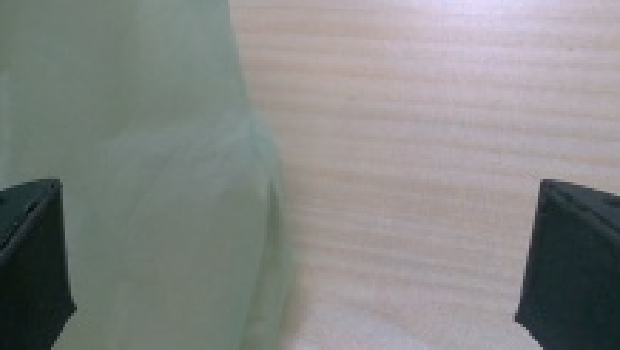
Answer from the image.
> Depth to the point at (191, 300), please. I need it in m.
About 0.166 metres from the camera.
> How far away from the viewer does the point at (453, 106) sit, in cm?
It's about 19.0 centimetres away.
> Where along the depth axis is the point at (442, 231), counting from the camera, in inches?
The point at (442, 231) sits about 6.6 inches away.
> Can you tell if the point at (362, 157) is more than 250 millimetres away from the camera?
No
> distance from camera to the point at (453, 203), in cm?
17.1 centimetres.
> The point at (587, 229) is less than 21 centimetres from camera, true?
Yes
